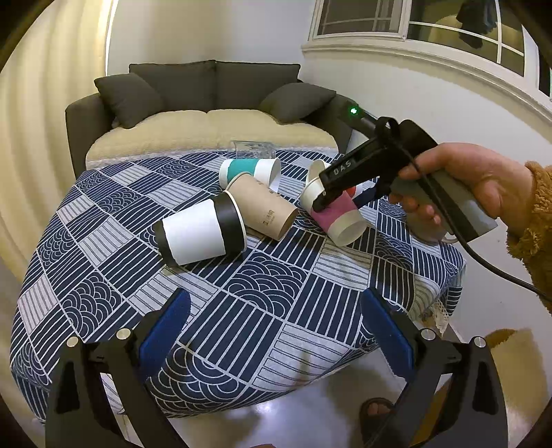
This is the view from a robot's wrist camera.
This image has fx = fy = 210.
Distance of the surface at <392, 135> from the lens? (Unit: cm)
17.0
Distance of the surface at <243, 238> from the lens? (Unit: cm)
22.1
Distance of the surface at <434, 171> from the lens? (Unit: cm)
15.9
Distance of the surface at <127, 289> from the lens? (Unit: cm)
18.5
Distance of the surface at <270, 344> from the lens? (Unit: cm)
17.6
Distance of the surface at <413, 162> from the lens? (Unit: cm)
16.4
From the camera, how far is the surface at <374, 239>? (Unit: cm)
31.8
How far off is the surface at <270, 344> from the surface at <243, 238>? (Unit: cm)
11.0
